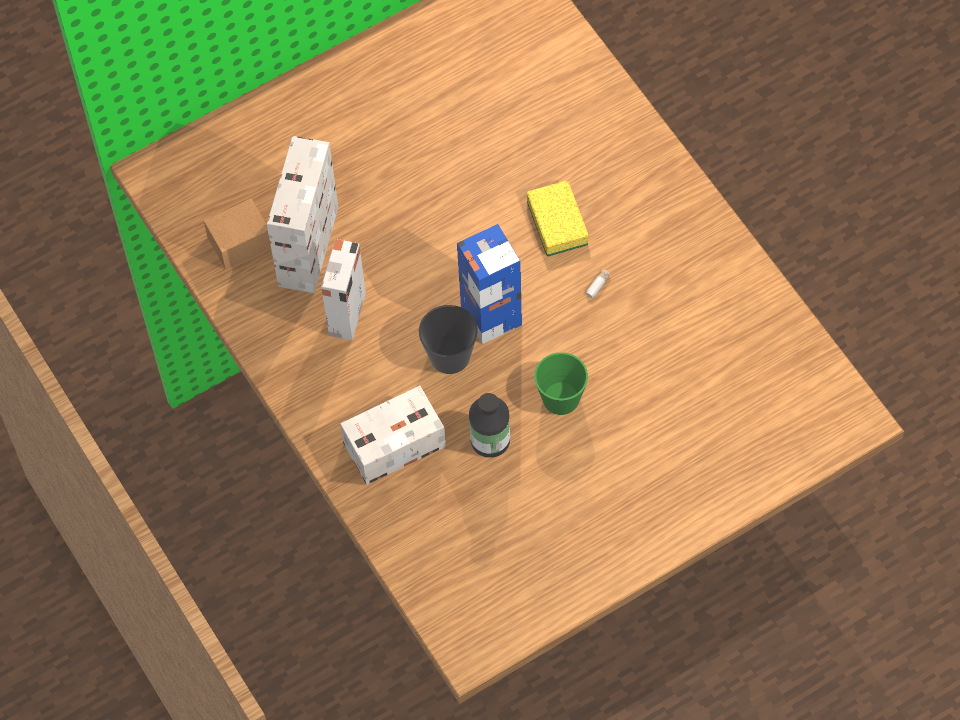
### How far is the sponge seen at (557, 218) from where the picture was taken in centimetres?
429 cm

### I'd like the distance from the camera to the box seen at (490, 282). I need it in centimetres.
407 cm

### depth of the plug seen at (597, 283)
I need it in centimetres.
426 cm

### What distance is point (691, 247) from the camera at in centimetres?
430 cm

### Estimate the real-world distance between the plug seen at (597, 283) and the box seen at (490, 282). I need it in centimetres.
25 cm

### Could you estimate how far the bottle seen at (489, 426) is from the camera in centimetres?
406 cm

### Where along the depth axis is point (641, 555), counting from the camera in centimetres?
407 cm

